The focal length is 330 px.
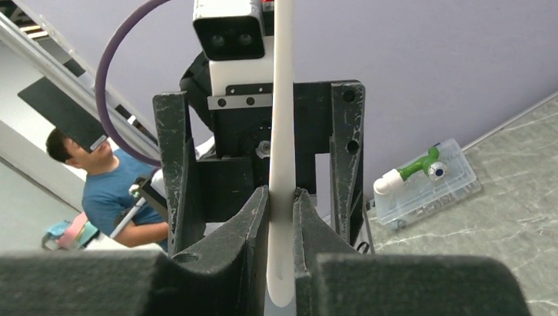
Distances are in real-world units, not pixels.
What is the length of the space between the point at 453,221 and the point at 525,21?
1.340 feet

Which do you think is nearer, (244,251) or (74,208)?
(244,251)

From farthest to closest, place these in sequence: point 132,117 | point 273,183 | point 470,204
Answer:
point 132,117 → point 470,204 → point 273,183

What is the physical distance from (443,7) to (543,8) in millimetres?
187

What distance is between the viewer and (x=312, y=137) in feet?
0.76

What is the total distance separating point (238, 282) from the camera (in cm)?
7.1

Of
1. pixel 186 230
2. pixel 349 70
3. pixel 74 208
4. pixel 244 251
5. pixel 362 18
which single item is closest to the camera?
pixel 244 251

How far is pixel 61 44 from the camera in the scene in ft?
2.47

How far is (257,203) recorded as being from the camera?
12.0 cm

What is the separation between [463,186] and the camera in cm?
58.4

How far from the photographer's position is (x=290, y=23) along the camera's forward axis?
0.414 ft

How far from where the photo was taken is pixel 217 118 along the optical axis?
0.24m

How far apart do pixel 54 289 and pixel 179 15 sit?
748mm

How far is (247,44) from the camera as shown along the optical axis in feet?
0.72

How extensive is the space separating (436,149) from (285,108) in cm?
61.7

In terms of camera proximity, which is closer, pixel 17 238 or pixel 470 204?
pixel 470 204

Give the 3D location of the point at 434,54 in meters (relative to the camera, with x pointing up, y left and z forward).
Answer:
(0.209, -0.316, 0.655)

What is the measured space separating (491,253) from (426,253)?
0.11 metres

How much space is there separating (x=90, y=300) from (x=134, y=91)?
2.751 ft

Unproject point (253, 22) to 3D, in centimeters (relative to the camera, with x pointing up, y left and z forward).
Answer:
(8.1, 1.5, 20.0)

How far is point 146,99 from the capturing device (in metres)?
0.80

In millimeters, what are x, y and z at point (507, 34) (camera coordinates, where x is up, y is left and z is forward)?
(242, -447, 620)

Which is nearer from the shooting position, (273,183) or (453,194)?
(273,183)
